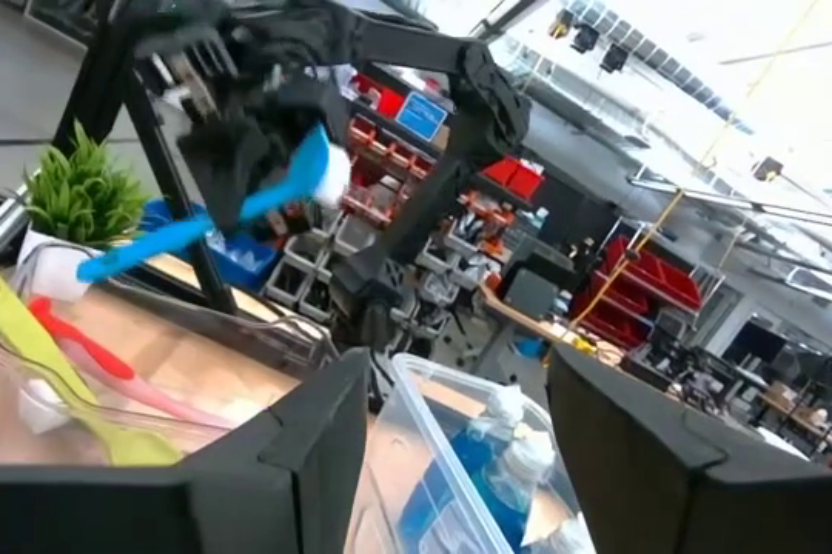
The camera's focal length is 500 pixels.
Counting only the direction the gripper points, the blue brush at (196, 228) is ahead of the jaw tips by 9 in.
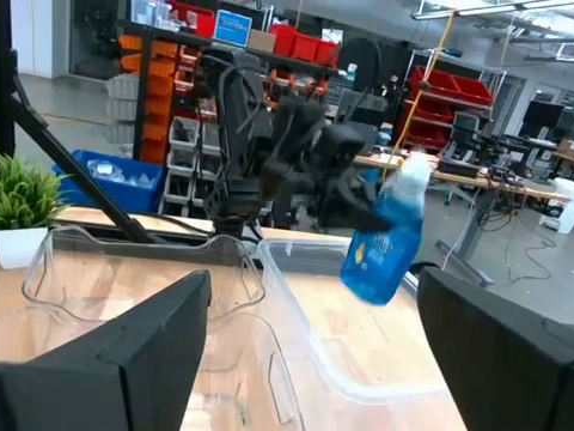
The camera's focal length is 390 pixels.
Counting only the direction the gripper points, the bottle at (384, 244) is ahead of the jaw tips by 11 in.
